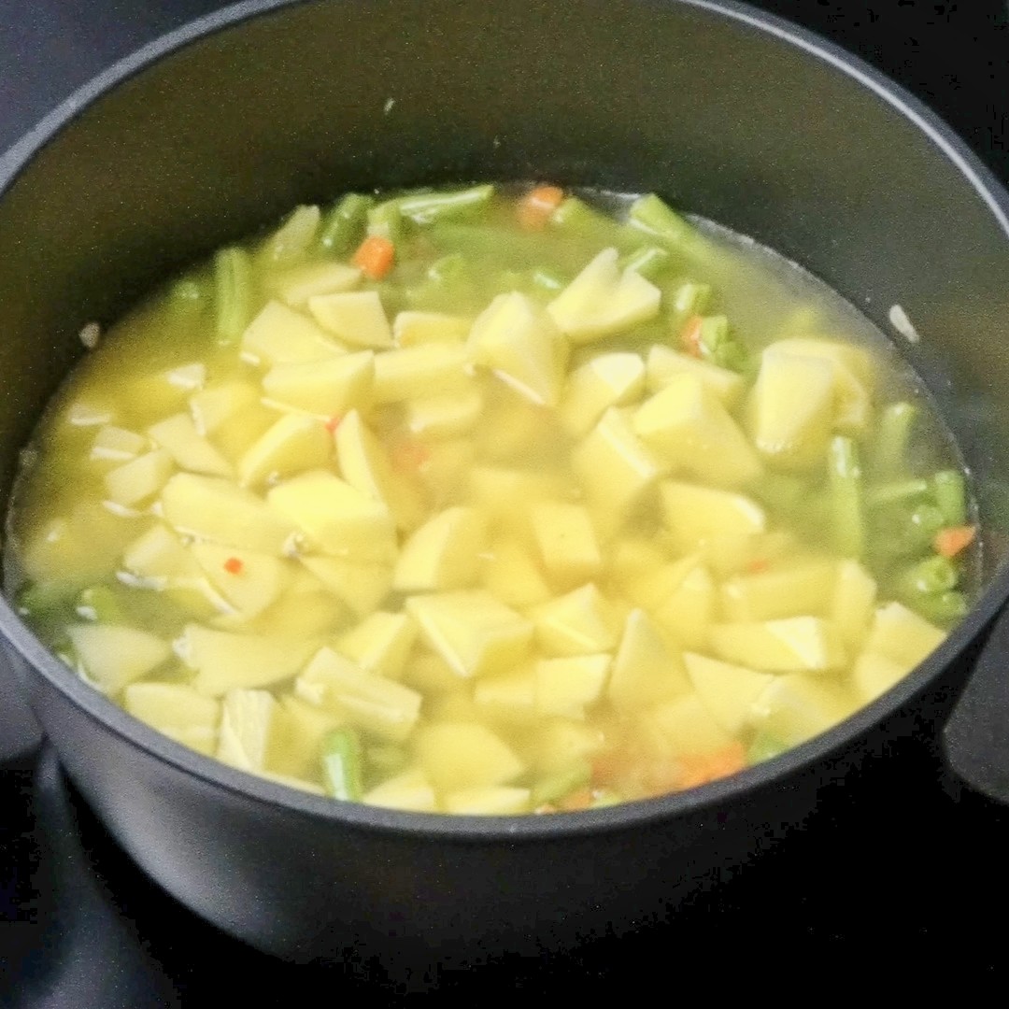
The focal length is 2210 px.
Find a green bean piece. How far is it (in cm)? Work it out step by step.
Location: (845, 495)
Endpoints: (841, 435), (850, 556)
Size in pixels = √((850 − 841)² + (556 − 435)²) = 121 px
True size ≈ 2.8 cm
Depth = focal length × true size ÷ size in pixels = 2210 × 2.8 ÷ 121 = 51.1 cm
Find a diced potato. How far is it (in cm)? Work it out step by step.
Location: (781, 644)
Endpoints: (711, 641), (844, 646)
Size in pixels = √((844 − 711)² + (646 − 641)²) = 133 px
True size ≈ 2.8 cm
Depth = focal length × true size ÷ size in pixels = 2210 × 2.8 ÷ 133 = 46.5 cm
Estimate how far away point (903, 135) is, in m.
0.483
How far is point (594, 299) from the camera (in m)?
0.536
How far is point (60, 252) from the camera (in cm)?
50.2
